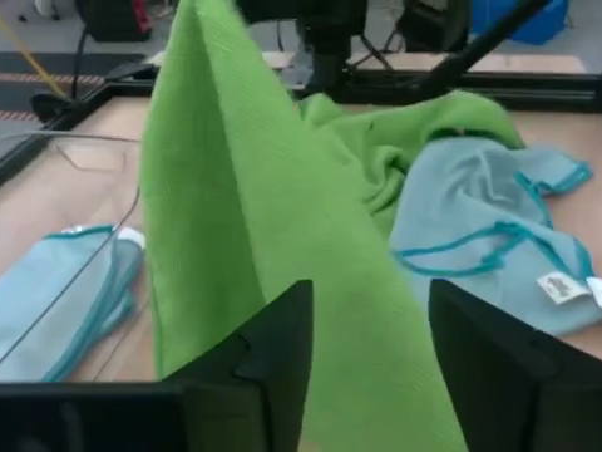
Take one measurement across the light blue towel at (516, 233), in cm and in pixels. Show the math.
Real size: about 16.1 cm
Opposite edges: (397, 208), (585, 249)
Size in pixels = sqrt((585 - 397)^2 + (249 - 208)^2) = 192 px
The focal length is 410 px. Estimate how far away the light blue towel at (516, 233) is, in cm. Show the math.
Depth = focal length * real size / size in pixels = 410 * 16.1 / 192 = 34.4 cm
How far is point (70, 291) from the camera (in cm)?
32.6
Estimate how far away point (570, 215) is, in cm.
38.4
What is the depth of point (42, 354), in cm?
29.4
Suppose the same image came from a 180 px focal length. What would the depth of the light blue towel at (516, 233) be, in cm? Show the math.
Depth = focal length * real size / size in pixels = 180 * 16.1 / 192 = 15.1 cm
